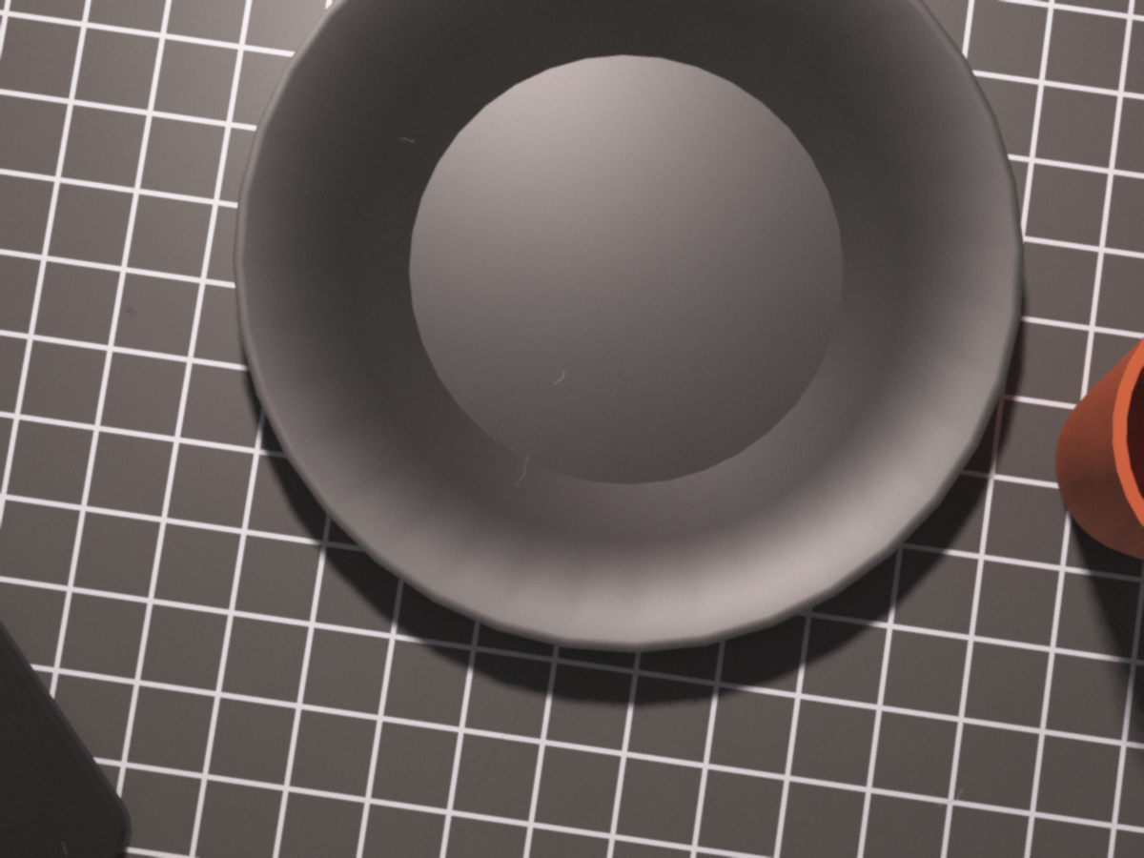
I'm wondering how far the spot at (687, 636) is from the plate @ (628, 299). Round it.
Roughly 9 cm.
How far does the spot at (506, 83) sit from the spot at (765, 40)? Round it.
Roughly 7 cm.
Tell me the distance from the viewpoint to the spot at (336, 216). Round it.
Roughly 50 cm.
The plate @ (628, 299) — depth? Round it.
Roughly 51 cm.
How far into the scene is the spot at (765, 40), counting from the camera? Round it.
Roughly 51 cm.
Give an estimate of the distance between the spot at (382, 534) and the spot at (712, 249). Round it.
Roughly 12 cm.
